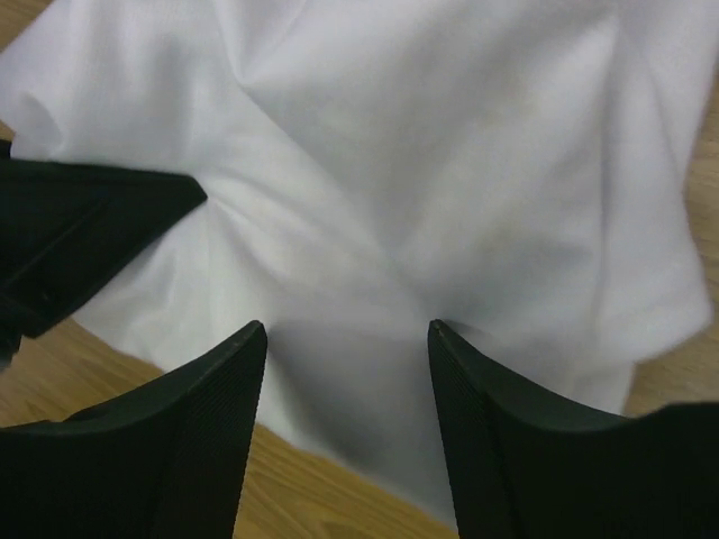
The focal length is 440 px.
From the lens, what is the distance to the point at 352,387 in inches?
6.87

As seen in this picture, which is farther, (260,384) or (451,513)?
(451,513)

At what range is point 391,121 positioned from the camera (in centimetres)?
14.2

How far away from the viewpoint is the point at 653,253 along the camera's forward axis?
0.124 metres

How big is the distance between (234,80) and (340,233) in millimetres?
66

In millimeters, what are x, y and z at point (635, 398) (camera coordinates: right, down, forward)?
(86, 40, 138)

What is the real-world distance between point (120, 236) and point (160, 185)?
1.02 inches

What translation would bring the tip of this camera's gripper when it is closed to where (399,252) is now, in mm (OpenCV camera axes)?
(19, -27, 7)

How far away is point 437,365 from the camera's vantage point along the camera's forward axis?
132mm

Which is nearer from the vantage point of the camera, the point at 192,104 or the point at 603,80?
the point at 603,80

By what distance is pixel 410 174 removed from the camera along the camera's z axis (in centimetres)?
14.7

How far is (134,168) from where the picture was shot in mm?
176

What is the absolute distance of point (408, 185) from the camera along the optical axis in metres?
0.149

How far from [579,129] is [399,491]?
0.150 metres

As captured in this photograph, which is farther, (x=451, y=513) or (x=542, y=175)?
(x=451, y=513)

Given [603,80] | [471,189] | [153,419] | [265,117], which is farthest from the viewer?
[265,117]

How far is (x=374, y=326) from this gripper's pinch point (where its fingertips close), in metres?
0.021

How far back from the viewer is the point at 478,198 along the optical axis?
0.457 feet

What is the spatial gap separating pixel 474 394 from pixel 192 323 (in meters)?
0.148

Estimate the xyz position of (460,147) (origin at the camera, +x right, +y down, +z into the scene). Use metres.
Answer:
(0.031, -0.039, 0.139)

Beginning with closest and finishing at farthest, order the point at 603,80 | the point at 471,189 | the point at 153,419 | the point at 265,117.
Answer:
1. the point at 153,419
2. the point at 603,80
3. the point at 471,189
4. the point at 265,117

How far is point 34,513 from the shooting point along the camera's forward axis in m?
0.051

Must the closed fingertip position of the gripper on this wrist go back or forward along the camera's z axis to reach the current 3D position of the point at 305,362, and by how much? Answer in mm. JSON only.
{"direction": "forward", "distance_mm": 30}

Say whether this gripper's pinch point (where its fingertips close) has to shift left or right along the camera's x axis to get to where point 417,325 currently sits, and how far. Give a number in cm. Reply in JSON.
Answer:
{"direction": "right", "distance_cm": 2.6}

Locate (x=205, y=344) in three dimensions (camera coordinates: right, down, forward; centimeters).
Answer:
(-7.1, 3.3, 19.8)

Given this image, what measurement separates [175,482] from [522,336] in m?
0.107

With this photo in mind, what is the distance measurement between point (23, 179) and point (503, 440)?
171 millimetres
